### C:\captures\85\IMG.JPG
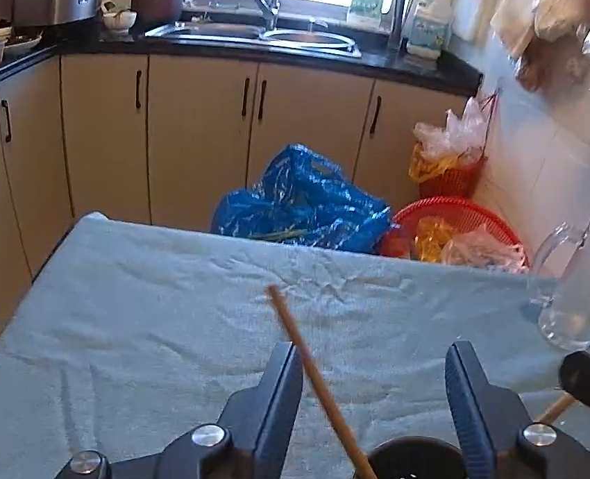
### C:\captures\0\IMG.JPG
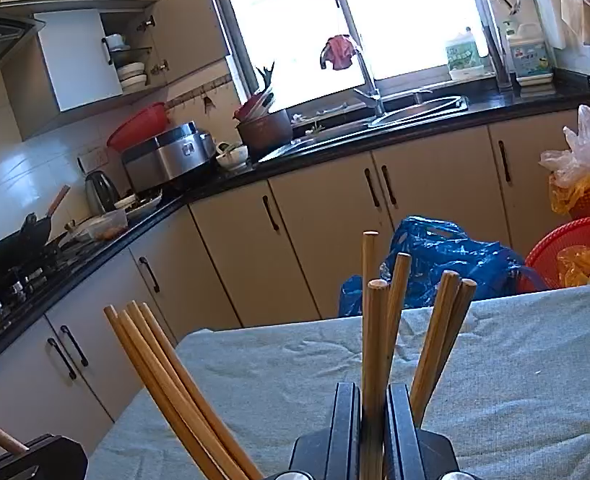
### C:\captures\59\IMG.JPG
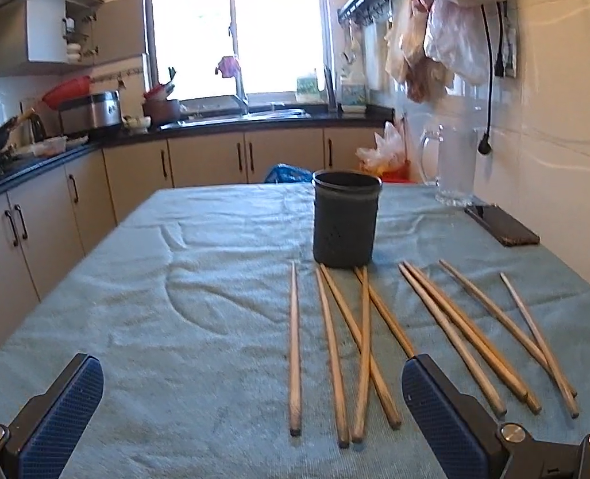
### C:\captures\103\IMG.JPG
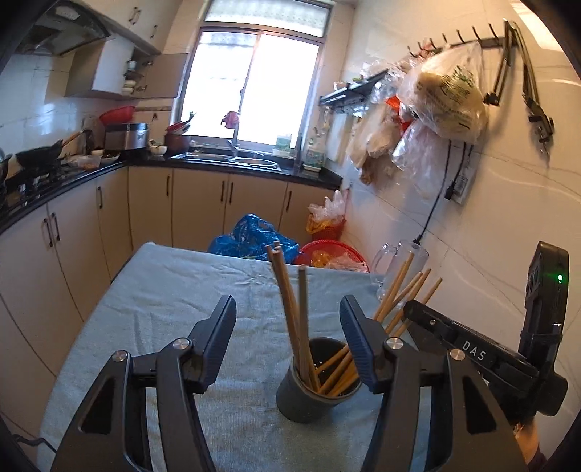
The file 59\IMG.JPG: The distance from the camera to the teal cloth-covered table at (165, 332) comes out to 0.30 m.
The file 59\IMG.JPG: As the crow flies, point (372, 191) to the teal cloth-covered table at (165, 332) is 0.26 m.
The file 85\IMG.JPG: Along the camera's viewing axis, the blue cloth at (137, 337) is 0.38 m out.
